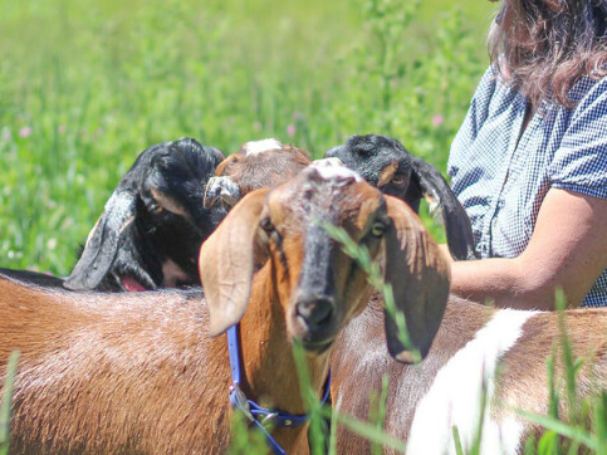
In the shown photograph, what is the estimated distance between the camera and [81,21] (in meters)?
9.00

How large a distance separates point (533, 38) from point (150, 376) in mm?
1238

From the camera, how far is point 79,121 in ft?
16.8

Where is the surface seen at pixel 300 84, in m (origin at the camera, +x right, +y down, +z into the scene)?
(-0.01, -0.71, 5.67)

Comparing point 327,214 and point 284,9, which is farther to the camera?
point 284,9

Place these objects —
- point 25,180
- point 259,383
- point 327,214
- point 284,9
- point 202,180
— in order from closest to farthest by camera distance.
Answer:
point 327,214, point 259,383, point 202,180, point 25,180, point 284,9

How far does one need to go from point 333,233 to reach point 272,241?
0.47 m

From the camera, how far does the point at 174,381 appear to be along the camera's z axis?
88.7 inches

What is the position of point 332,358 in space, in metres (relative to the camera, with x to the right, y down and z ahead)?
(0.06, 0.27, 2.37)

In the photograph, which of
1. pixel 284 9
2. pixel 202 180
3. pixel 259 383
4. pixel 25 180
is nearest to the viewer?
pixel 259 383

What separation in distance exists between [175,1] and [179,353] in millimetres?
3143

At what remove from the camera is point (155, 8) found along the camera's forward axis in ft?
17.3

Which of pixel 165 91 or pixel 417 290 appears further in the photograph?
pixel 165 91

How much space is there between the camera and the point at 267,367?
2.11 metres

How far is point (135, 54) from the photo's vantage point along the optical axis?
7141 millimetres

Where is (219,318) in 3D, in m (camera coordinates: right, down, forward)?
(-0.13, 0.14, 1.82)

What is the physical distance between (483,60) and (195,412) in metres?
3.72

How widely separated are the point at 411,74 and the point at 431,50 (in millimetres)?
1981

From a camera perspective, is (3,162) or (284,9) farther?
(284,9)

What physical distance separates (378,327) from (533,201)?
54 centimetres

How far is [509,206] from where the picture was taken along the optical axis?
2746mm

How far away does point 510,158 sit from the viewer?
280 centimetres

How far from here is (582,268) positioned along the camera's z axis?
101 inches
